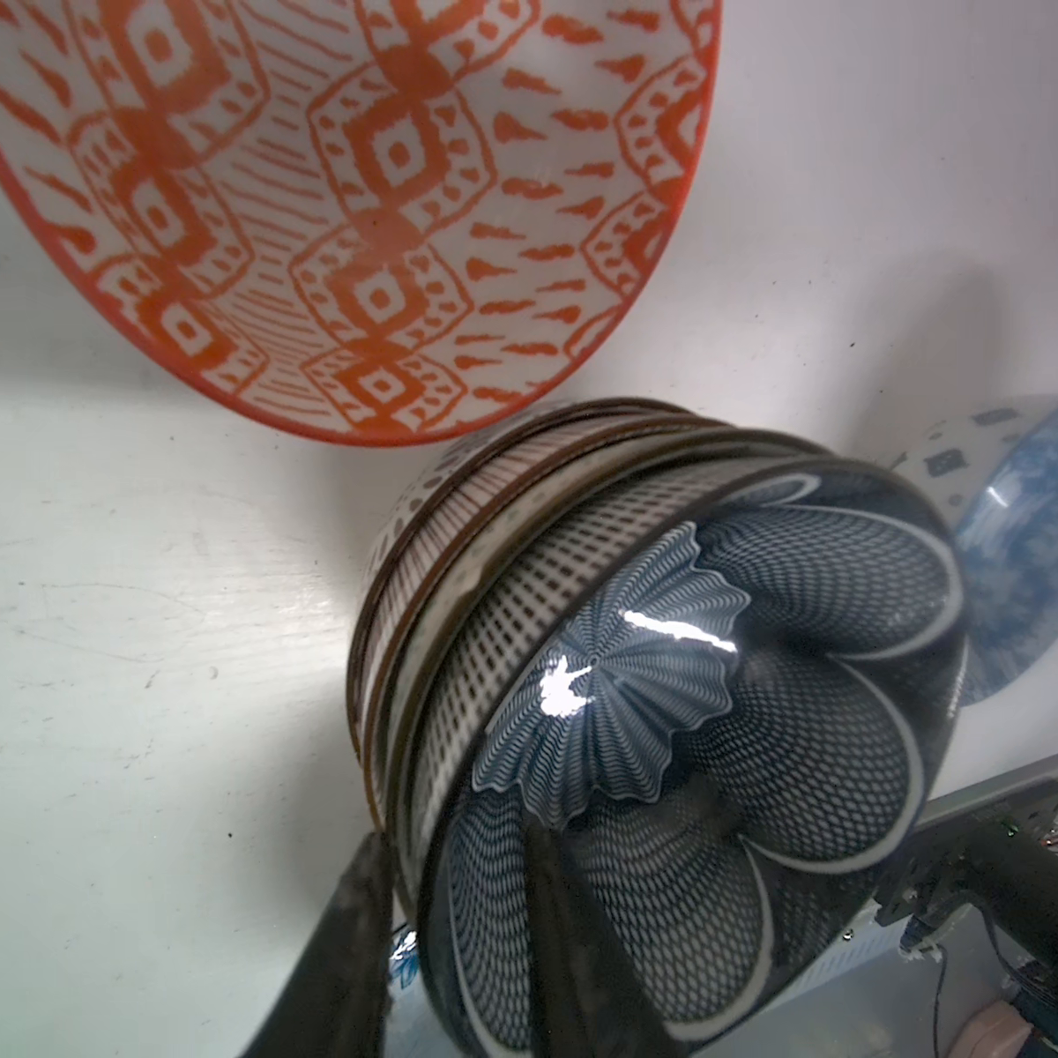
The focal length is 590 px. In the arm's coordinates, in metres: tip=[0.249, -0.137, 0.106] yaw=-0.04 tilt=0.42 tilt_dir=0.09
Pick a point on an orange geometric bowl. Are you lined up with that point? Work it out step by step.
Orange geometric bowl: pixel (356, 200)
Where the gripper would land: (334, 575)
Offset right in the image ~ 0.011 m
Offset up in the image ~ 0.093 m
Image right, in the arm's axes = (cos(yaw), sin(yaw)) = (cos(-0.04), sin(-0.04)) = (0.999, -0.040)
Image up, in the arm's axes = (-sin(yaw), cos(yaw)) = (0.040, 0.999)
Move = offset right * image right + offset up * image up = 0.011 * (0.999, -0.040) + 0.093 * (0.040, 0.999) = (0.015, 0.092) m
New position = tip + move = (0.249, -0.137) + (0.015, 0.092) = (0.264, -0.045) m
Length of the move = sqrt(0.015**2 + 0.092**2) = 0.093 m
Lined up (within 0.02 m)? 0.093 >= 0.02, so no
